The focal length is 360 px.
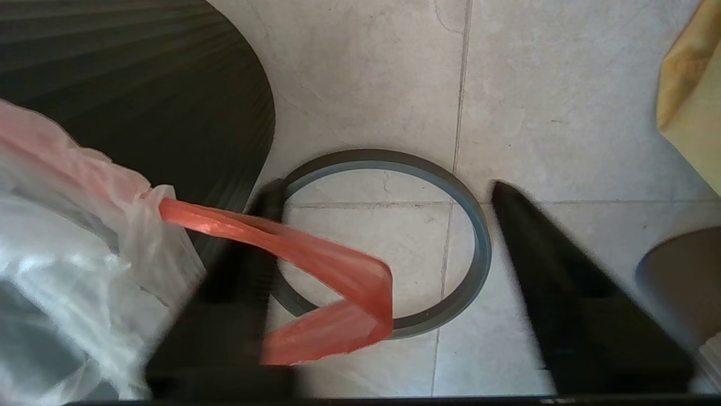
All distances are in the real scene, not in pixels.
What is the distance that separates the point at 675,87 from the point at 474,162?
149 millimetres

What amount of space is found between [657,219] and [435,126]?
247mm

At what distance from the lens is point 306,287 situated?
441mm

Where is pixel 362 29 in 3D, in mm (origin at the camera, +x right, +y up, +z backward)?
(0, 131, -268)

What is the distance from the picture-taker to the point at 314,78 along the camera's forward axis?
291 mm

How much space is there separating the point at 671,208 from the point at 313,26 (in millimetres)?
369

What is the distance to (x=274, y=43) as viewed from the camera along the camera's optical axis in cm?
27.7

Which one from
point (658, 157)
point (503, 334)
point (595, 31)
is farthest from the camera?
point (503, 334)

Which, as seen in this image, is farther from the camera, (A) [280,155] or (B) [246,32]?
(A) [280,155]

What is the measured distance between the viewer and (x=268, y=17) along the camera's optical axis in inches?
10.51

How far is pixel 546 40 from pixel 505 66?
0.105 feet

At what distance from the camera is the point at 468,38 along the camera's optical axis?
0.267 metres

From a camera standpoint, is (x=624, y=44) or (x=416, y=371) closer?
(x=624, y=44)

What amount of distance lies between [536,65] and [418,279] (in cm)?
25.1

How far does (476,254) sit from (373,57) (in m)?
0.230

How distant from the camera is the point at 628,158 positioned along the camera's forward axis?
0.316 metres

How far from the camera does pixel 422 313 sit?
1.469ft

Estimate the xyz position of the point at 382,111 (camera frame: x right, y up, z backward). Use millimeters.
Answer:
(16, 79, -304)

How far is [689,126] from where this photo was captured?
0.829ft

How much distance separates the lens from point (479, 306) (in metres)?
0.437

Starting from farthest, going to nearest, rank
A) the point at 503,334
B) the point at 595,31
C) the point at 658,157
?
the point at 503,334
the point at 658,157
the point at 595,31

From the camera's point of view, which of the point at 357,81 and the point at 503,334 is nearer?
the point at 357,81

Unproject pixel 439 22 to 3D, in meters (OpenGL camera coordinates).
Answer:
(0.056, 0.133, -0.262)
